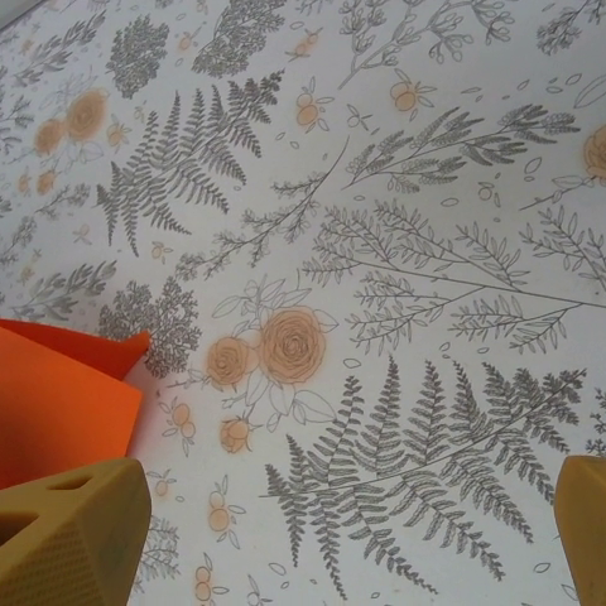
Prompt: My fingers vs the creased bright orange paper sheet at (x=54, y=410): how far apart, left to right?
Options: 167 millimetres to the right | 167 millimetres to the left
Response: 167 millimetres to the left

Prompt: The creased bright orange paper sheet — how far ahead of the fingertips along the approach axis?
Options: 490 millimetres | 154 millimetres | 873 millimetres | 275 millimetres
Response: 154 millimetres

